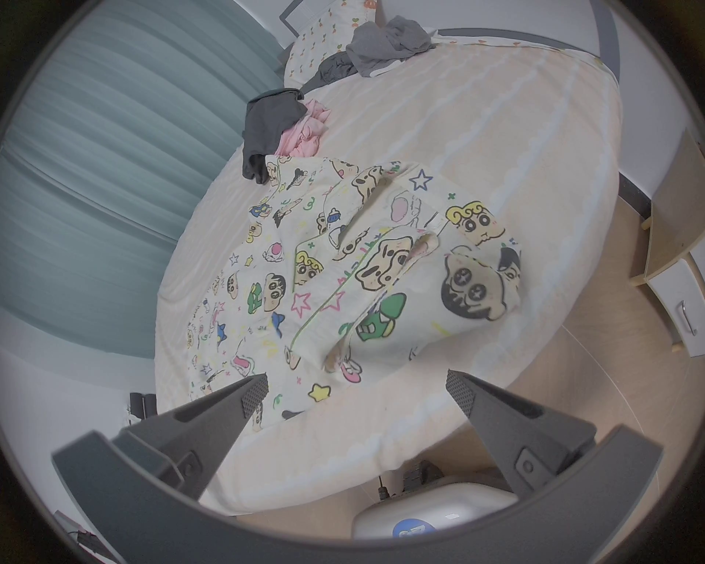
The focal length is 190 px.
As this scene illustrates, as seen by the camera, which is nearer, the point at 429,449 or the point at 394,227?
the point at 429,449

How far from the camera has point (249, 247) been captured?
31.7cm

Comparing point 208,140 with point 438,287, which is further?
point 208,140

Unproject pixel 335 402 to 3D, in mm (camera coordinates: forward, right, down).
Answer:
(158, -15, 112)

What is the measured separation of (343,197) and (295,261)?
0.093 metres

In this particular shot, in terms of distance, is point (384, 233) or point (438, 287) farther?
point (384, 233)

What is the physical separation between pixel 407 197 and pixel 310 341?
0.169m

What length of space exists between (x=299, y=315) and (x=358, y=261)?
0.235ft

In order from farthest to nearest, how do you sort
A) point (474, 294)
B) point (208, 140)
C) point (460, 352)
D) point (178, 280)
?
point (208, 140)
point (178, 280)
point (460, 352)
point (474, 294)

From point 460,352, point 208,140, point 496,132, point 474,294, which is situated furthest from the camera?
point 208,140

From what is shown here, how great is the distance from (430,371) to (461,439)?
2.45 inches

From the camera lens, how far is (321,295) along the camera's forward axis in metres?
0.166

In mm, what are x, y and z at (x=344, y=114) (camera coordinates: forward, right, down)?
(326, -16, -358)

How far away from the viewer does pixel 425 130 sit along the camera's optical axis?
0.668 ft

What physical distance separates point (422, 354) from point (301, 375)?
111 mm

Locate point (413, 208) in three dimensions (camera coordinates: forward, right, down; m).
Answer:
(0.179, 0.062, -0.074)

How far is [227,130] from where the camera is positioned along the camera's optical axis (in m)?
0.970

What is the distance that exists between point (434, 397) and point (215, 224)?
719 millimetres

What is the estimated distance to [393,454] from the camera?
12.8cm

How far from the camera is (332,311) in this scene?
152 millimetres

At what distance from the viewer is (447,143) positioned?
0.593ft

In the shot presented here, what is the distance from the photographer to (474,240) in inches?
5.36

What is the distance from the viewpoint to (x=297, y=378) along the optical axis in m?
0.167
